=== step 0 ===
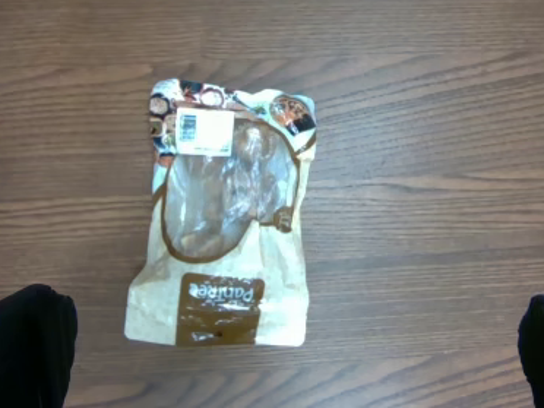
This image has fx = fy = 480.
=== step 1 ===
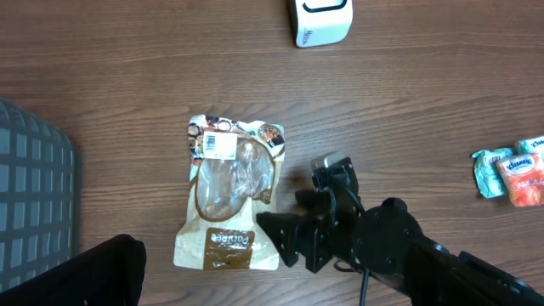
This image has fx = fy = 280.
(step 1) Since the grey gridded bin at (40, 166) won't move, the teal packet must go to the left in the image to meet it.
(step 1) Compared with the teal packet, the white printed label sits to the left in the photo.
